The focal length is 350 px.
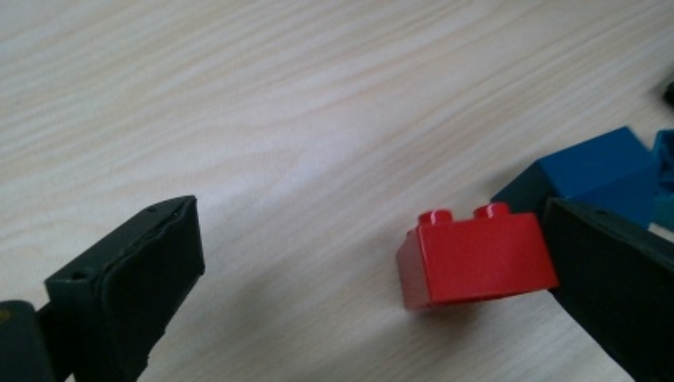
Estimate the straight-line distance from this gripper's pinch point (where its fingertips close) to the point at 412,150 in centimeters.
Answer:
3.5

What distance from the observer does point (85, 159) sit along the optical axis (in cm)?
13.0

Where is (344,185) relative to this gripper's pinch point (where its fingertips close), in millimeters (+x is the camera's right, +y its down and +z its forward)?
(-7, -10, 13)

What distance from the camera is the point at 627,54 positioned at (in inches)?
5.91

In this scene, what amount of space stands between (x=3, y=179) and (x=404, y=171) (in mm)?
149

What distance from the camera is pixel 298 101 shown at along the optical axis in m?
0.14

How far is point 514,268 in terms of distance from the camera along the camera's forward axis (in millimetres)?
80

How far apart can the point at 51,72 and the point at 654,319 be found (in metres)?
0.21

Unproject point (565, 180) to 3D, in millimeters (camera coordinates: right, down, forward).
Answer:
(62, -3, 94)

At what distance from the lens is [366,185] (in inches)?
4.97

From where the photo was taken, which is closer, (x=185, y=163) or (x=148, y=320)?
(x=148, y=320)

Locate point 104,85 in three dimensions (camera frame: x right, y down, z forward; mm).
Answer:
(-97, -44, 143)

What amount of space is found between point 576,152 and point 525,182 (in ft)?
0.05

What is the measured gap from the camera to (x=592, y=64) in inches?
5.83

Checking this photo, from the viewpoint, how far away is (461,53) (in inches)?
5.90

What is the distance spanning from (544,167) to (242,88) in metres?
0.11

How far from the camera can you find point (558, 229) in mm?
76

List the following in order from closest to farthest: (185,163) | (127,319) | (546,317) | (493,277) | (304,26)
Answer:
(127,319) → (493,277) → (546,317) → (185,163) → (304,26)

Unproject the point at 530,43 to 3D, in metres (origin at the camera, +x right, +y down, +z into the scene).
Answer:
(0.086, -0.065, 0.152)

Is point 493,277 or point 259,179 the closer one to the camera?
point 493,277

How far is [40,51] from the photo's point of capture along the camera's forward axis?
5.90 inches

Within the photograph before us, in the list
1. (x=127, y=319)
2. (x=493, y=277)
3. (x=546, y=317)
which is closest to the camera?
(x=127, y=319)

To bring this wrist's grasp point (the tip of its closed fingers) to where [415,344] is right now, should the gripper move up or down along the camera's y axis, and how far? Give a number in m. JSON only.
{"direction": "down", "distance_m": 0.040}

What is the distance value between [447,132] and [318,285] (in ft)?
0.25

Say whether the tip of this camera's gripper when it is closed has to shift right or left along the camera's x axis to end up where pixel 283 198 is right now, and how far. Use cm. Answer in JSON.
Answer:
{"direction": "left", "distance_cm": 2.9}

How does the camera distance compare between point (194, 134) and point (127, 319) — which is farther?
point (194, 134)

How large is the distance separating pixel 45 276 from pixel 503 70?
0.19 meters
